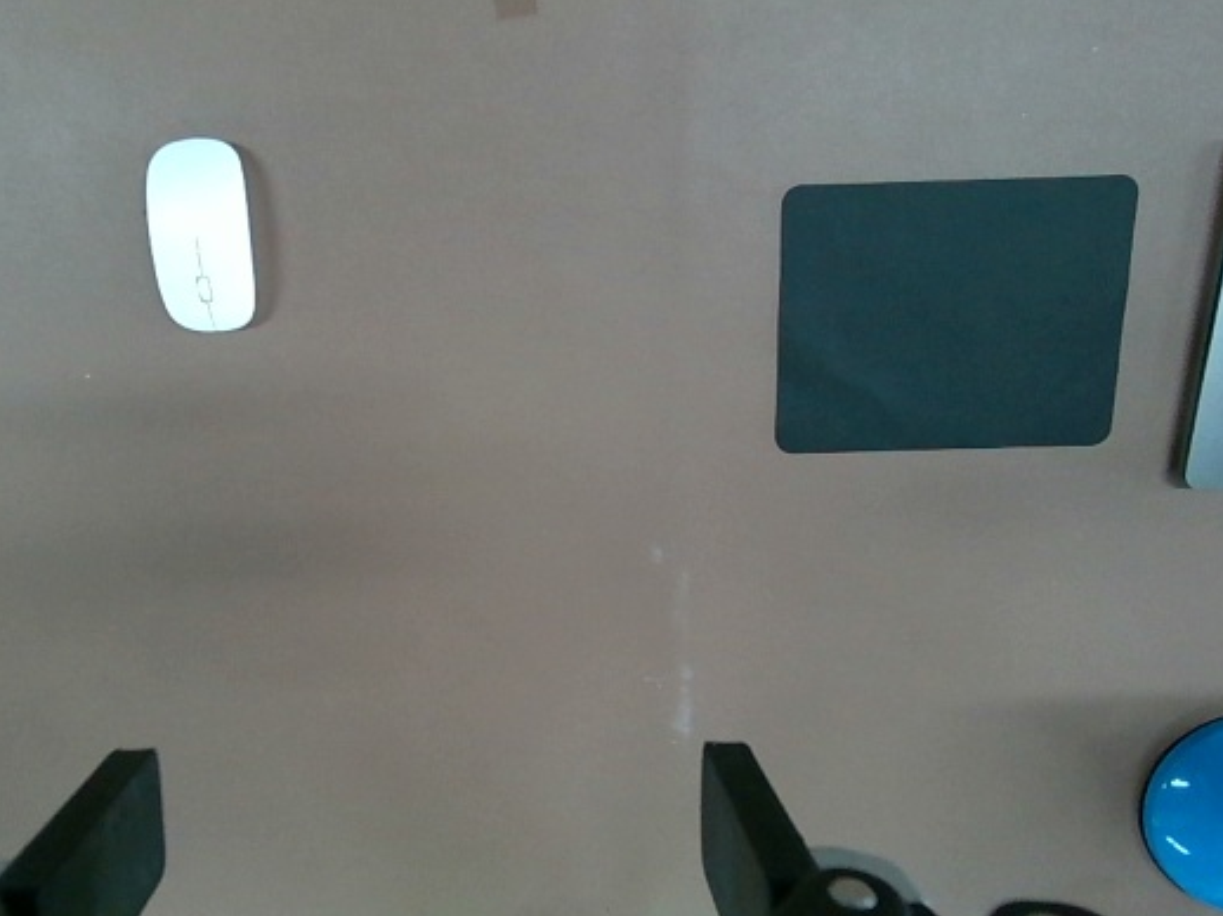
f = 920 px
1. I'd like to know the width of the small glossy white oval mouse at pixel (194, 180). Report lengths in centimeters.
6.0 centimetres.
2. How long is the small glossy white oval mouse at pixel (194, 180) from one end to the other (centimeters)?
11.4 centimetres.
